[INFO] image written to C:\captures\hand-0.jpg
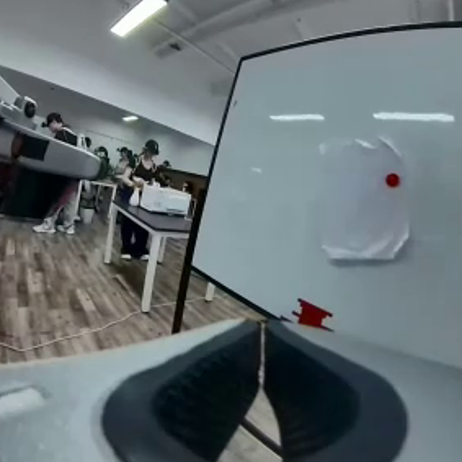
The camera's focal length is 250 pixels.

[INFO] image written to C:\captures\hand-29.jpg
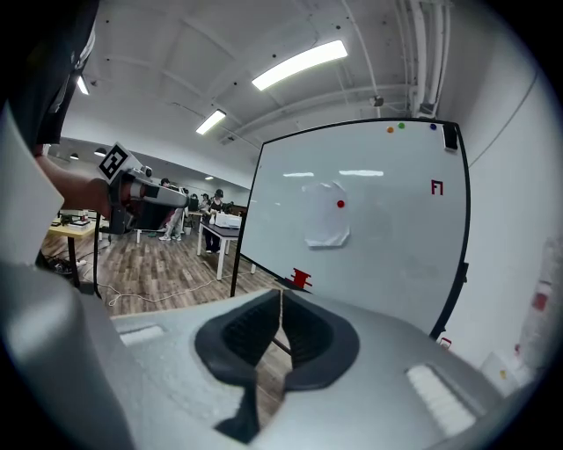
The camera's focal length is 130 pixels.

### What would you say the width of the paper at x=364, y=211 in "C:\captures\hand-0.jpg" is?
9.2 in.

